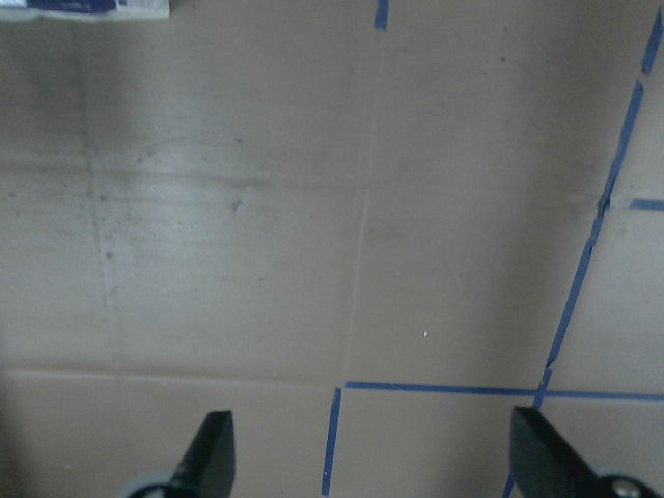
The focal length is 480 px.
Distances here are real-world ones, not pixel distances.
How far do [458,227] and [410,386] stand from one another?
0.646ft

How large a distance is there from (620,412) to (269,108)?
0.54 metres

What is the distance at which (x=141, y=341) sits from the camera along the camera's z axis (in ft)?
1.68

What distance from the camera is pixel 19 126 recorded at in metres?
0.42

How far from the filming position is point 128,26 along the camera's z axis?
38.8 centimetres

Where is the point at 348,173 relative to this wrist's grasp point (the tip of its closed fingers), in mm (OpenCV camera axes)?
(1, -129, 285)

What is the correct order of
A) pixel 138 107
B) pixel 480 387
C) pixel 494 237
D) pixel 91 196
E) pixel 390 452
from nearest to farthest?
pixel 138 107 → pixel 91 196 → pixel 494 237 → pixel 480 387 → pixel 390 452

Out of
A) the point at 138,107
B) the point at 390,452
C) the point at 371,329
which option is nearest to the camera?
the point at 138,107

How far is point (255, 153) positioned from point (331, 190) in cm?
7.7

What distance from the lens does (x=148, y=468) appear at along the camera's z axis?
1.929 ft

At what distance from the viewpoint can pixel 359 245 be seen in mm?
475

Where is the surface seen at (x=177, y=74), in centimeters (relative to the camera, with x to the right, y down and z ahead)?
(-13.1, -14.8, 40.4)

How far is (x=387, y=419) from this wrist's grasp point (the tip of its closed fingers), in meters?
0.43

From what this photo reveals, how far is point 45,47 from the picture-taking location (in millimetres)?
392

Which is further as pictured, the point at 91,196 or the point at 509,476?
the point at 509,476

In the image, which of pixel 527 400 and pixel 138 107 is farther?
pixel 527 400

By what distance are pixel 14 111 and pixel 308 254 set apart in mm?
287

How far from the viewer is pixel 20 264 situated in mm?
471

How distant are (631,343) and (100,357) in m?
0.58

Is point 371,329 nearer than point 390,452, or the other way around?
point 371,329

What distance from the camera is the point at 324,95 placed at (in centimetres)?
41.6

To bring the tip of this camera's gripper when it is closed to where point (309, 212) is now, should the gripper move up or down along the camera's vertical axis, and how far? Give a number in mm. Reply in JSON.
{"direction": "up", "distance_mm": 94}

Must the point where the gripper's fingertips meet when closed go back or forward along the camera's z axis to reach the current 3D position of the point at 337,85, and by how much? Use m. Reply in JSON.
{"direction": "forward", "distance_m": 0.252}

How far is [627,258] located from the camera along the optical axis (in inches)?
19.32

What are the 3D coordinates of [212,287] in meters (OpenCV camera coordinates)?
(-0.123, 0.038, 0.489)

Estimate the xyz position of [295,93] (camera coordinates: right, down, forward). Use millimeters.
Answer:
(-33, -135, 415)

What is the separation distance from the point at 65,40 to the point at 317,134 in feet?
0.72
